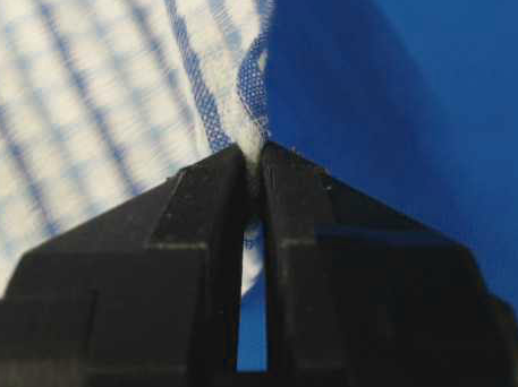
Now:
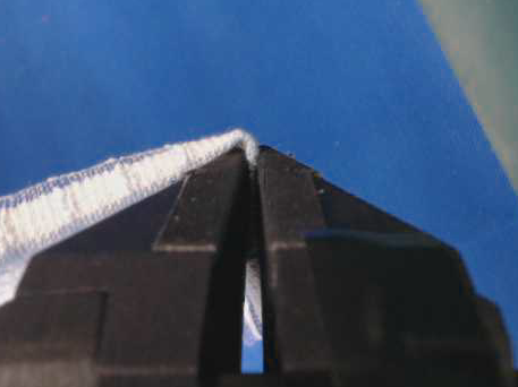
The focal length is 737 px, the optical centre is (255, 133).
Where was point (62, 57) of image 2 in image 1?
out of view
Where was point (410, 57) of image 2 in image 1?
out of view
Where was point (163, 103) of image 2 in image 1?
out of view
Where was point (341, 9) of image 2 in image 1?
out of view
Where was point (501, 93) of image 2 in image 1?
out of view
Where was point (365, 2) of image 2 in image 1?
out of view
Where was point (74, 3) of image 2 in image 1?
out of view
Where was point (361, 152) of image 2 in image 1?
out of view
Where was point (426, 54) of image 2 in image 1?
out of view
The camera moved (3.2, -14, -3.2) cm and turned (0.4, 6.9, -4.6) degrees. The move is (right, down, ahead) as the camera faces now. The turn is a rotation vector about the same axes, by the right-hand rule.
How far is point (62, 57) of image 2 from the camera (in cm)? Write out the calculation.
Match in image 1: out of view, so can't triangulate
Depth ≈ 31.3 cm
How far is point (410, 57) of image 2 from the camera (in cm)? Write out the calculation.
Match in image 1: out of view, so can't triangulate
Depth ≈ 33.4 cm
